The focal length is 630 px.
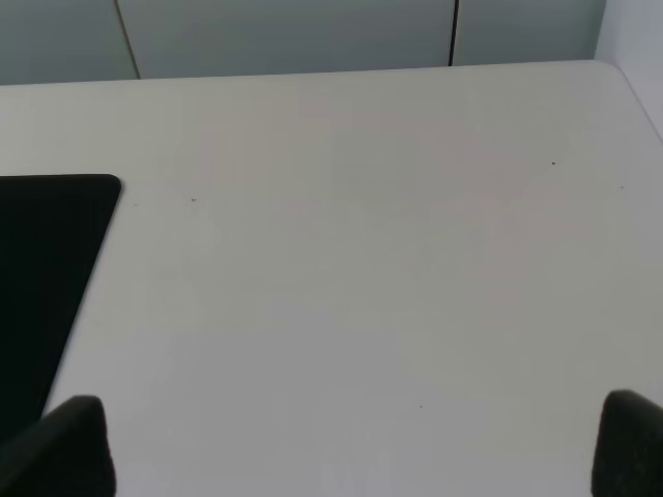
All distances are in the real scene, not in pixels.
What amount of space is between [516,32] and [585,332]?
0.399m

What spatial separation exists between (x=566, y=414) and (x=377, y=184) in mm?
231

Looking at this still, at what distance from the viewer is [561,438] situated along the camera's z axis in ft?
1.247

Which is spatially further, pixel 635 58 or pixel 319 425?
pixel 635 58

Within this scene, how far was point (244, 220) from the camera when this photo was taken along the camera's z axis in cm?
50.2

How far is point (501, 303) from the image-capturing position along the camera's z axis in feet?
1.457

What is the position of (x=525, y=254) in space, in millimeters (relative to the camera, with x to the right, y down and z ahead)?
(143, 3, 474)

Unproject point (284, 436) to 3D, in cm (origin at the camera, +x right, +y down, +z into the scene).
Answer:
(-3.0, 11.4, 38.5)

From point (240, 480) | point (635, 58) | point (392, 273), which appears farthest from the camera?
point (635, 58)

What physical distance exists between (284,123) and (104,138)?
16.2 centimetres

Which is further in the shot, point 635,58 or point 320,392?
point 635,58

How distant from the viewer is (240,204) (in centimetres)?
51.3

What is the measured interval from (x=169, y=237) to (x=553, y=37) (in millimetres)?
479

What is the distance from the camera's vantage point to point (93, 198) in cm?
51.7

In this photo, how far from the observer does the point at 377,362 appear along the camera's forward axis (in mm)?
416

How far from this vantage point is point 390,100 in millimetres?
599

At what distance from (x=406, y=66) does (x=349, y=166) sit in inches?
9.68

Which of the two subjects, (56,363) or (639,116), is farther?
(639,116)

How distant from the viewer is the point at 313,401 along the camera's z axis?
399 millimetres

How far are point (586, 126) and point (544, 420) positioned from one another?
0.967 feet

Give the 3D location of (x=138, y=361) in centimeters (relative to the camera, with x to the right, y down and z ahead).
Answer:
(-12.9, 7.4, 42.0)

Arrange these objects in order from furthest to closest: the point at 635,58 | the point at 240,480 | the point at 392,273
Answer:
the point at 635,58, the point at 392,273, the point at 240,480

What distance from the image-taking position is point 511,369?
41.1 cm
